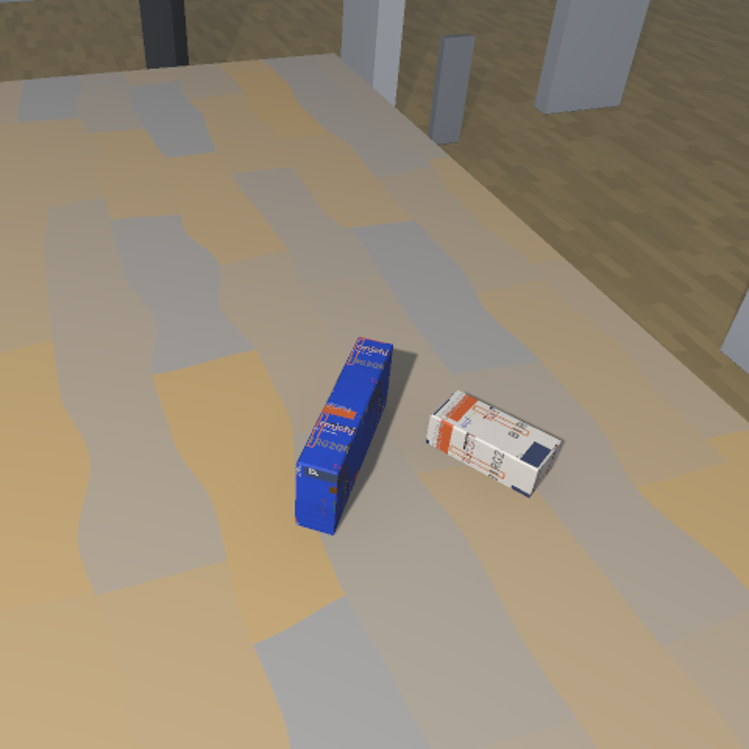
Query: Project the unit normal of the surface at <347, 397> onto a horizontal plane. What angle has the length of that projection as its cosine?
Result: 90 deg.
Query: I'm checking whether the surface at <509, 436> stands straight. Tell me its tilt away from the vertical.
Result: 90 deg.
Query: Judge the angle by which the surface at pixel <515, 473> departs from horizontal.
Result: 90 deg.
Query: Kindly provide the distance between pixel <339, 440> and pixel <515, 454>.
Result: 8 cm.
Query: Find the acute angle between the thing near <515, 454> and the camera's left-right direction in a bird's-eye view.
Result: 35 deg.
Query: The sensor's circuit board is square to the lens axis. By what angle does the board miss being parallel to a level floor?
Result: 50 deg.
